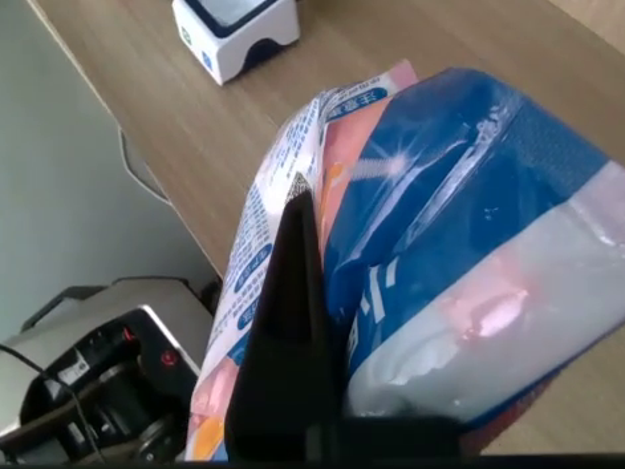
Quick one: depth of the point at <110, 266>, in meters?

Estimated at 1.153 meters.

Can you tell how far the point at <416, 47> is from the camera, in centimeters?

Estimated at 47.9 centimeters.

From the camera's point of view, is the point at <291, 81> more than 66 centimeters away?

no

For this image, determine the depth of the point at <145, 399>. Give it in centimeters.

Roughly 86.2 centimeters.

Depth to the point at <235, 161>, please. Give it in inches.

It's about 17.0 inches away.

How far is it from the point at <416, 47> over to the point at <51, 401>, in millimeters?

It's about 923 millimeters.

